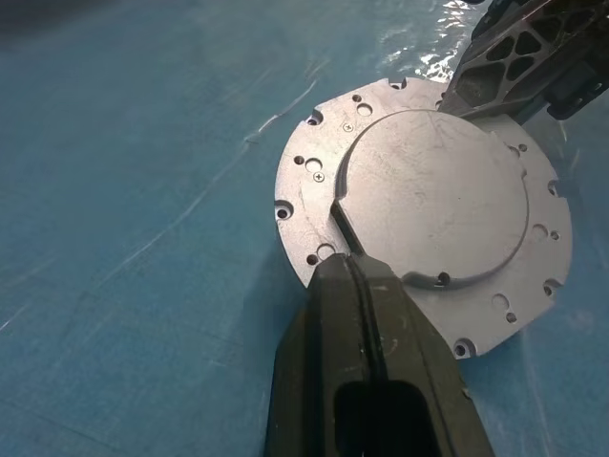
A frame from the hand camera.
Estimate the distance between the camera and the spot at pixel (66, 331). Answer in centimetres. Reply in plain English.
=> The spot at pixel (66, 331) has a depth from the camera of 12 centimeters.
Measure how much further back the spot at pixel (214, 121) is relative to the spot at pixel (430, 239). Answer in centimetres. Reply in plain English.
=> Compared with the spot at pixel (430, 239), the spot at pixel (214, 121) is farther from the lens by 12 centimeters.
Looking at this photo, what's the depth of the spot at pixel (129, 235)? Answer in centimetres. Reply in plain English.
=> The camera sees the spot at pixel (129, 235) at a depth of 16 centimeters.
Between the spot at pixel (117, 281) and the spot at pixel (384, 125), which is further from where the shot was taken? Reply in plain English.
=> Between the spot at pixel (384, 125) and the spot at pixel (117, 281), the one lying at greater depth is the spot at pixel (117, 281).
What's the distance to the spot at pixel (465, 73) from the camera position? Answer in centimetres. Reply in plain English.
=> The range from the camera to the spot at pixel (465, 73) is 13 centimeters.
